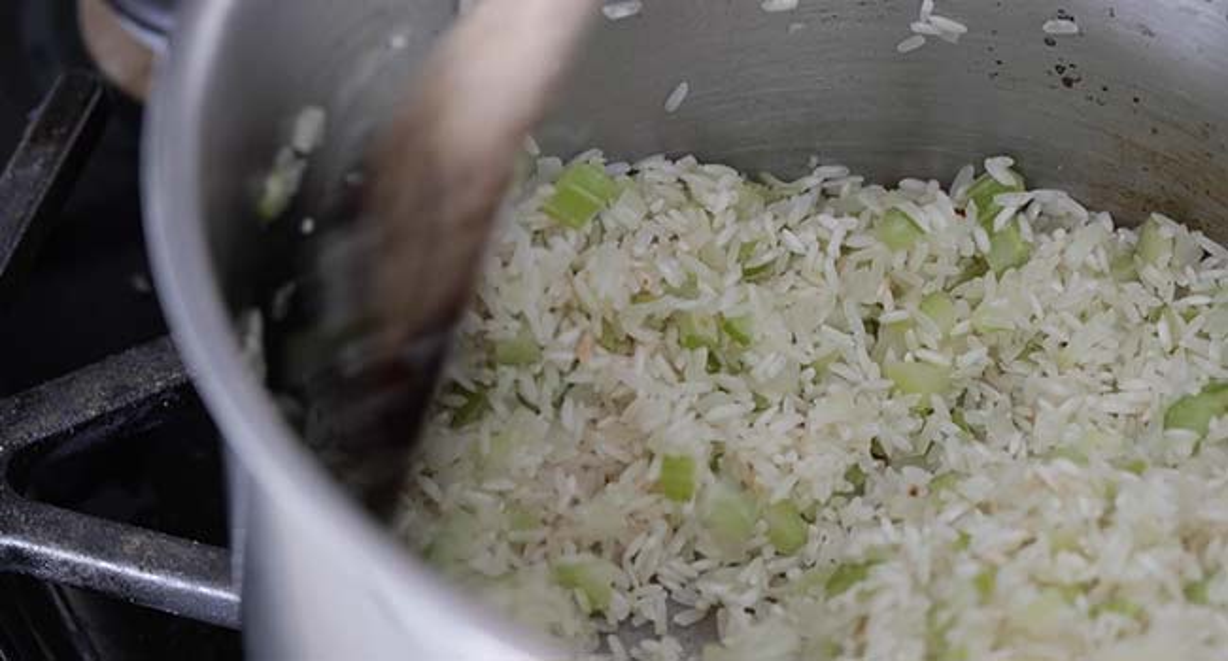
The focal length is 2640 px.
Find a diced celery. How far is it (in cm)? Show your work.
Pixel: (580, 195)
Edges: (550, 216), (607, 176)
Apparent size = sqrt((607 - 550)**2 + (216 - 176)**2) = 70 px
Physical size ~ 1.3 cm
Depth = focal length * physical size / apparent size = 2640 * 1.3 / 70 = 49.0 cm
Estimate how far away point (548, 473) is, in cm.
47.7
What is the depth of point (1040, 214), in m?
0.514
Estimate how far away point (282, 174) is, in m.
0.430
